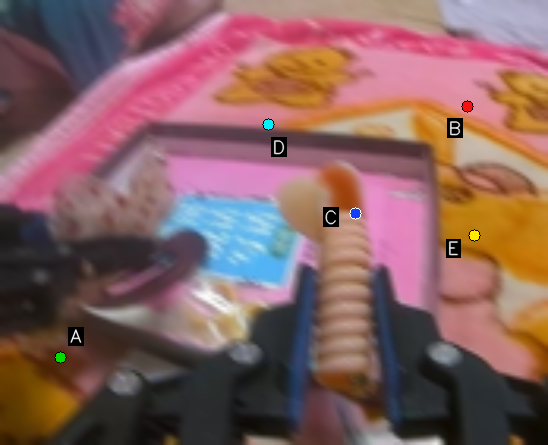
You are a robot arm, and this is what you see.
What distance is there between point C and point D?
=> 324mm
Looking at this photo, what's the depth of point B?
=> 433mm
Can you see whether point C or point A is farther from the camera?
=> Point A
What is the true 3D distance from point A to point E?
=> 333mm
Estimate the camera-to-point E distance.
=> 286mm
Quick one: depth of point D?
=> 441mm
